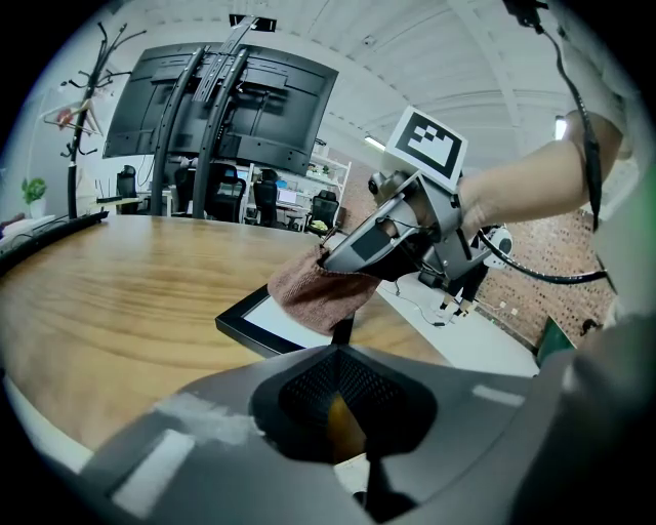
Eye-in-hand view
Prompt: Estimate how far from the lens point (417, 355) is.
Response: 0.140 m

Prompt: Which has the lower depth value, the cloth located at (323, 292) or point (325, 138)?
Response: The cloth located at (323, 292)

Prompt: What depth would a depth sensor at the camera report for point (234, 301)?
Response: 0.152 m

Prompt: In this picture, how far from the camera is point (425, 279)?
Response: 2.579 m

Prompt: Let me check the distance from the cloth located at (323, 292) to point (446, 180).
Response: 0.136 m

Prompt: is the camera less than 0.13 m away from point (226, 261)
Return a boolean.
Response: False

